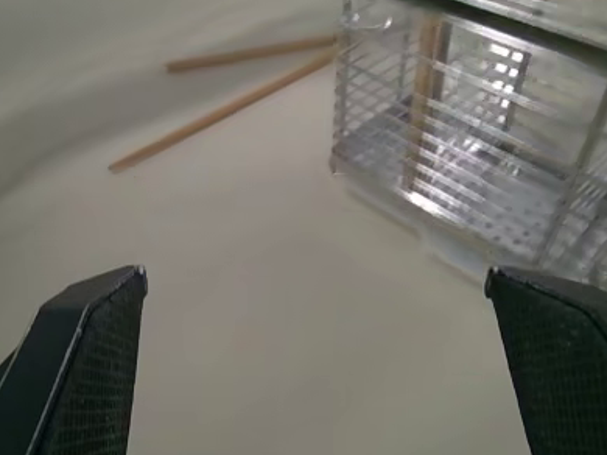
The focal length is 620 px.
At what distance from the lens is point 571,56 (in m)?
0.233

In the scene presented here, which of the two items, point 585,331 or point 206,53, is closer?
point 585,331

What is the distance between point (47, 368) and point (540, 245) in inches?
10.91

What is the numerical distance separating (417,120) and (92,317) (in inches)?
11.19

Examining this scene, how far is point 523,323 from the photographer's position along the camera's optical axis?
9.4 centimetres

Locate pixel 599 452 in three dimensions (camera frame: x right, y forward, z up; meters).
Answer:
(0.034, 0.074, -0.026)

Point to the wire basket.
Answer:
[514, 142]

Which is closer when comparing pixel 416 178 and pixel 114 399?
pixel 114 399

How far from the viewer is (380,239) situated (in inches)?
14.01

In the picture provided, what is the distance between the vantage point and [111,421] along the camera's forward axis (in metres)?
0.075

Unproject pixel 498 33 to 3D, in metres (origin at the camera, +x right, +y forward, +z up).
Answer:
(0.073, 0.246, 0.074)

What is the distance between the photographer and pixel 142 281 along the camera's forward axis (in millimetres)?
98

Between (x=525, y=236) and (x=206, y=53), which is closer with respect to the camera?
(x=525, y=236)

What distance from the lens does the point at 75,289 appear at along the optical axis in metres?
0.084

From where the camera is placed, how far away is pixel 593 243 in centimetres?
30.5

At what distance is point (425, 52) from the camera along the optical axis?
0.974 feet

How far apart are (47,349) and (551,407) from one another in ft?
0.213

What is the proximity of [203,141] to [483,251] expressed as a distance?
198 mm
